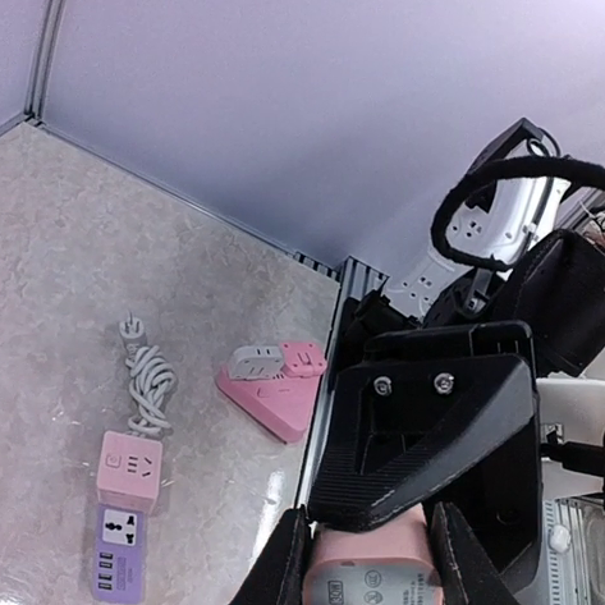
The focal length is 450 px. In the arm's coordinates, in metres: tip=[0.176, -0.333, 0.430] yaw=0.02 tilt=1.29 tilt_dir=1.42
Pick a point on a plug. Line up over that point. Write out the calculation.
Plug: pixel (129, 458)
Going straight down, the gripper lands at: (368, 526)
Gap right in the image ≈ -0.063 m
Gap up in the image ≈ 0.127 m
Image right, in the arm's axes = (cos(yaw), sin(yaw)) = (cos(0.02), sin(0.02)) = (1.000, 0.020)
Image up, in the arm's axes = (-sin(yaw), cos(yaw)) = (-0.020, 1.000)
Move = gap right × image right + gap up × image up = -0.063 × (1.000, 0.020) + 0.127 × (-0.020, 1.000) = (-0.066, 0.126) m
Goal = tip + move = (0.176, -0.333) + (-0.066, 0.126) = (0.110, -0.207) m
Length of the move = √((-0.066)² + 0.126²) = 0.142 m
Already lined up (within 0.02 m)? 0.142 ≥ 0.02, so no
